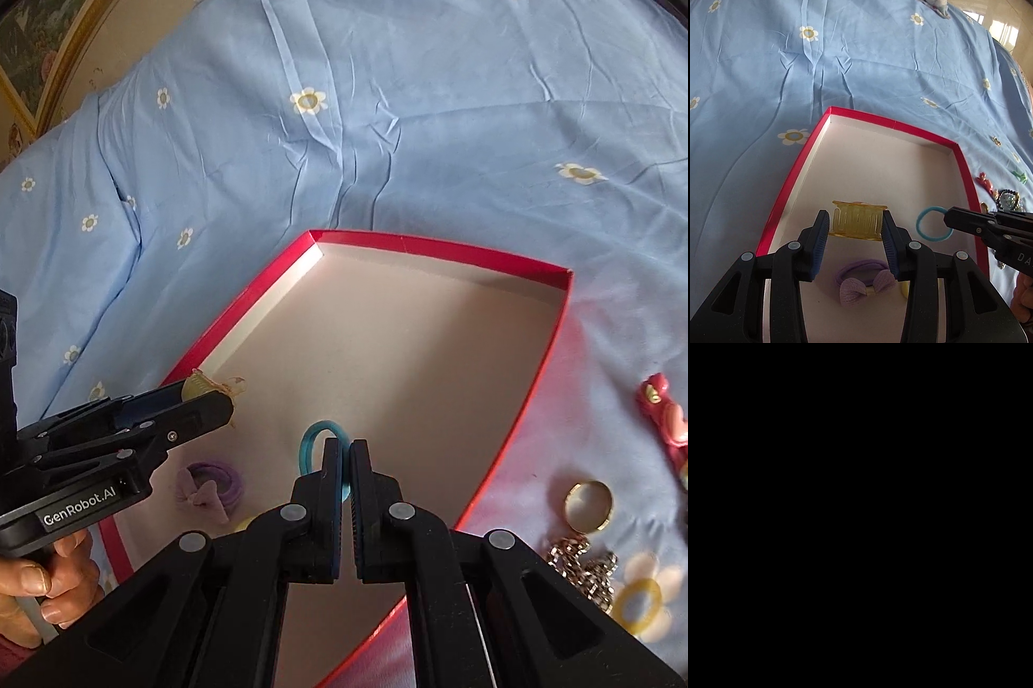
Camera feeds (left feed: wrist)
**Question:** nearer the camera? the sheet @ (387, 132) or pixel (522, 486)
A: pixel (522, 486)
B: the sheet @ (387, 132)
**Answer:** A

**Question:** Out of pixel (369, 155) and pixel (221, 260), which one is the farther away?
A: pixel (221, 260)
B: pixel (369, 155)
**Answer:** A

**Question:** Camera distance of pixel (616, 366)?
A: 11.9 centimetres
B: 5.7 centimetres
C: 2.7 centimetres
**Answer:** A

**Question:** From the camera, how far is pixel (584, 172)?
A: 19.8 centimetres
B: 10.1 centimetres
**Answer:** A

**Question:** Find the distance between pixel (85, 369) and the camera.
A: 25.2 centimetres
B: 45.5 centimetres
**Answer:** B

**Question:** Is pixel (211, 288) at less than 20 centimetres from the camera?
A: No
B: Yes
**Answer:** A

